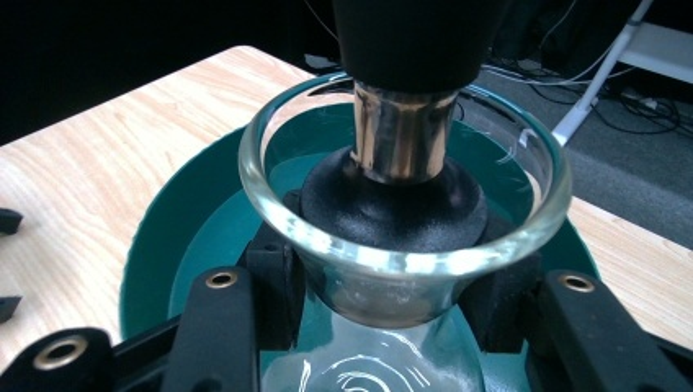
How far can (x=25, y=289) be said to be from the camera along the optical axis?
0.952 ft

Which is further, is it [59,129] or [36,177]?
[59,129]

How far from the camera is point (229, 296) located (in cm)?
6.4

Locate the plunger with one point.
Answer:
[401, 129]

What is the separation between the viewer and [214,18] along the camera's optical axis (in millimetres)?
1154

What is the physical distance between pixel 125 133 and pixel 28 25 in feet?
2.26

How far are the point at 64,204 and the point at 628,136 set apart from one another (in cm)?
184.5

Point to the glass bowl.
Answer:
(393, 270)

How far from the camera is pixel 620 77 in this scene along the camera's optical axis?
1608 mm

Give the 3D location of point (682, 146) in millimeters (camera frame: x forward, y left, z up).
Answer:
(1423, -1356, 200)

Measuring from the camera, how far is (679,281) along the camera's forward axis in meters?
0.30

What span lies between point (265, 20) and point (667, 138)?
5.512ft

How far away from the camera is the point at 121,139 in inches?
16.50

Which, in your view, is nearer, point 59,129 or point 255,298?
point 255,298

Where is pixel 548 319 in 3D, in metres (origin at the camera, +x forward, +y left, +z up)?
(0.064, -0.037, -0.022)

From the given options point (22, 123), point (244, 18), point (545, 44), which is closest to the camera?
point (22, 123)

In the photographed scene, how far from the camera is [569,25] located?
155.0cm

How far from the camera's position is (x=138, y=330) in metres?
0.19

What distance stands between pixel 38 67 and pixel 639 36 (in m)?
1.91
